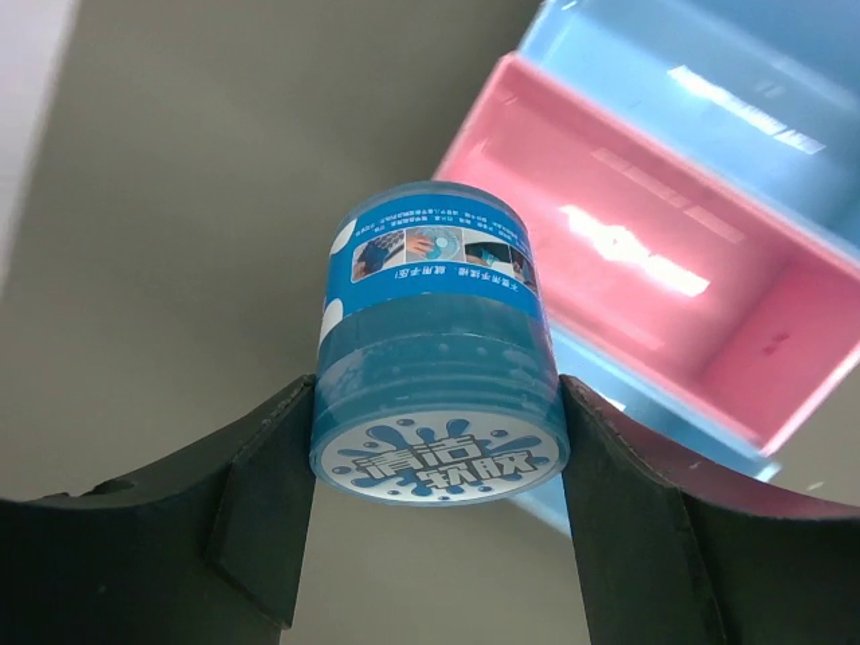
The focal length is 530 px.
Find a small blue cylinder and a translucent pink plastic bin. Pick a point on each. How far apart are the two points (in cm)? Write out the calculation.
Small blue cylinder: at (437, 413), depth ≈ 10.5 cm
Translucent pink plastic bin: at (669, 272), depth ≈ 25.9 cm
Offset in the image plane ≈ 12.3 cm
Depth offset = 25.9 - 10.5 = 15.4 cm
Straight-line distance = sqrt(offset in the image plane^2 + depth offset^2) = sqrt(12.3^2 + 15.4^2) = 19.7 cm
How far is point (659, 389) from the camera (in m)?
0.205
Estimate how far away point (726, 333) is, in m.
0.262
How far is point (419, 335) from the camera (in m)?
0.112
